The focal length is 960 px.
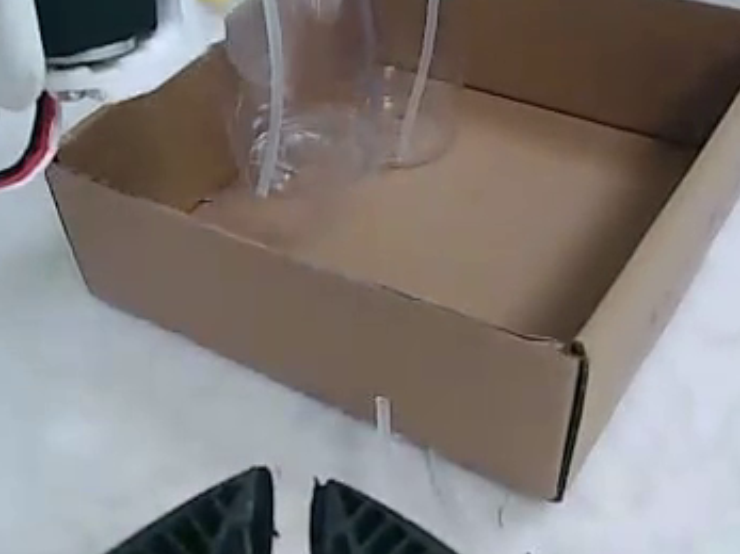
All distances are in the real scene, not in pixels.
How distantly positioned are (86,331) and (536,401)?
0.471 feet

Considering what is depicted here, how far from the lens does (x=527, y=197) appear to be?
353 millimetres

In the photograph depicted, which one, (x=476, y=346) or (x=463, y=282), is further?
(x=463, y=282)

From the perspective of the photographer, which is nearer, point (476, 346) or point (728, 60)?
point (476, 346)

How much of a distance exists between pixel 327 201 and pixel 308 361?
0.102 metres

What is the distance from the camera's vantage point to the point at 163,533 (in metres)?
0.118

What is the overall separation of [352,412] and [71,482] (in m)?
0.080

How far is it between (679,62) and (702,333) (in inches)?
4.32

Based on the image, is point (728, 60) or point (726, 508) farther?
point (728, 60)

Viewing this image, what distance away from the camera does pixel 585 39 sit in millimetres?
366

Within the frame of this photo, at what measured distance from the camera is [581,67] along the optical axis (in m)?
0.372

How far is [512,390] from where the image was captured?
230 mm

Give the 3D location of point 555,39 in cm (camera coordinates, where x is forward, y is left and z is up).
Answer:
(37.1, -6.9, 8.8)

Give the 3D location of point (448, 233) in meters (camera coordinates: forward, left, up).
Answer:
(0.341, -0.028, 0.015)

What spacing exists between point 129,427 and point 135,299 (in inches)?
1.72

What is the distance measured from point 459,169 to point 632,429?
0.136m

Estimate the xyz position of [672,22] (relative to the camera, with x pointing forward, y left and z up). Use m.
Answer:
(0.344, -0.104, 0.087)

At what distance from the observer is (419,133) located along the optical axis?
37.2cm

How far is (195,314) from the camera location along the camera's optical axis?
0.921 ft

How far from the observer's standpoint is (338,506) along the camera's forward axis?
12.9 cm

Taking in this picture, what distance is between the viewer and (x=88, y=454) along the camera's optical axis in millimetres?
260
